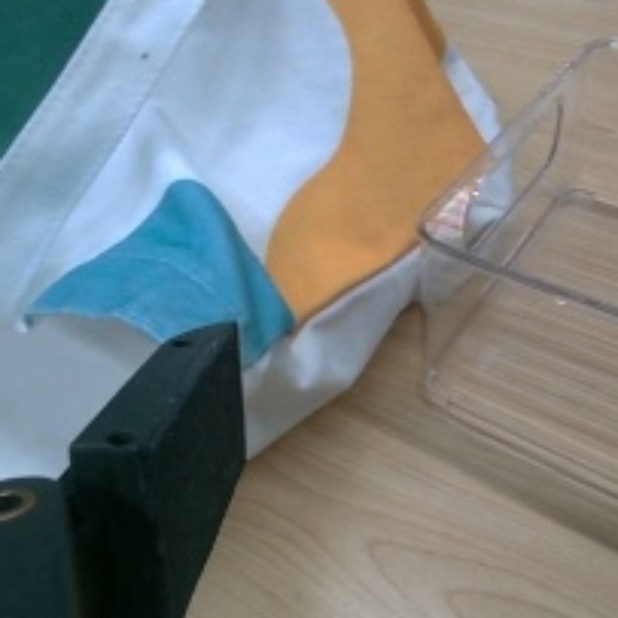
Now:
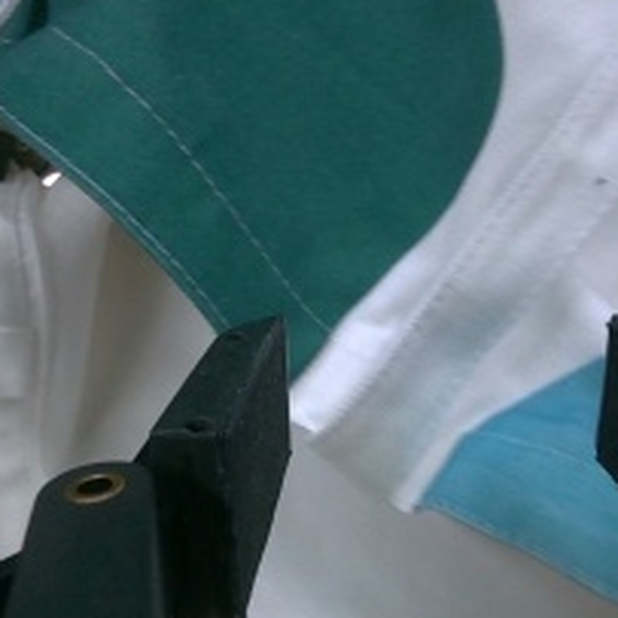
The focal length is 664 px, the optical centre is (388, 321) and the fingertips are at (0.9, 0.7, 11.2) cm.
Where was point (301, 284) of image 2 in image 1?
out of view
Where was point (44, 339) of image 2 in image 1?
out of view
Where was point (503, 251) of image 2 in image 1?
[70, 116]
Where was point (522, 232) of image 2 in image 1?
[84, 101]
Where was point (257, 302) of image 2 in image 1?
out of view
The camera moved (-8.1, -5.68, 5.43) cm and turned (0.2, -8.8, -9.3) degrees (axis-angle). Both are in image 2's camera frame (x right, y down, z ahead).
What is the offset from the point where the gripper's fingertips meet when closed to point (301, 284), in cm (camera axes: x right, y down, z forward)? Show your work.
In image 1: out of view, so can't triangulate
Depth by eye ≈ 16.3 cm
Right of the camera = (x - centre x) × depth / focal length = (301 - 388) × 16.3 / 664 = -2.1 cm
Down from the camera = (y - centre y) × depth / focal length = (284 - 321) × 16.3 / 664 = -0.9 cm
From the fingertips = (right, down, depth) - fingertips = (-2.1, -0.9, 16.3) - (0.9, 0.7, 11.2) = (-3.0, -1.6, 5.1) cm
Between the fingers? no
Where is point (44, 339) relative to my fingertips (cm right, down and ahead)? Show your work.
In image 1: out of view, so can't triangulate
Depth by eye ≈ 20.9 cm
Right of the camera = (x - centre x) × depth / focal length = (44 - 388) × 20.9 / 664 = -10.8 cm
Down from the camera = (y - centre y) × depth / focal length = (339 - 321) × 20.9 / 664 = 0.6 cm
From the fingertips = (right, down, depth) - fingertips = (-10.8, 0.6, 20.9) - (0.9, 0.7, 11.2) = (-11.7, -0.1, 9.7) cm
Between the fingers? no
